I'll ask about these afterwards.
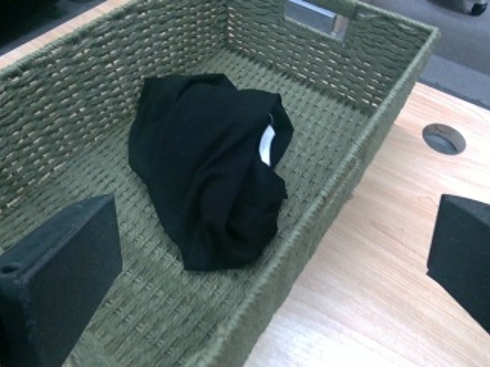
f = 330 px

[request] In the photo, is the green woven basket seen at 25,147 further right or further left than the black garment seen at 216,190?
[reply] Left.
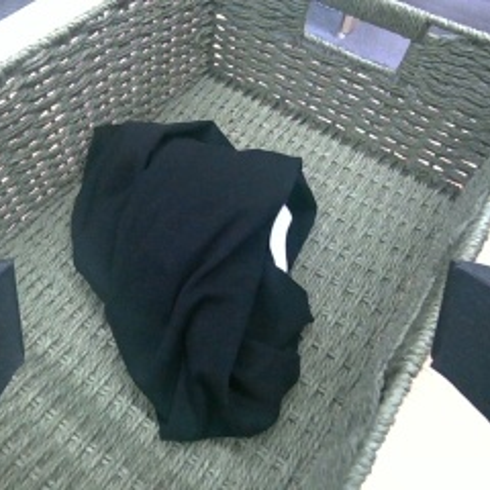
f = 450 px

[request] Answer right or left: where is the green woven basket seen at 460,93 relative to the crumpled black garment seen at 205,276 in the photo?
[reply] Right.
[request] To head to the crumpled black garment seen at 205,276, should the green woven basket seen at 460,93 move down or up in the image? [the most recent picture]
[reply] Down.
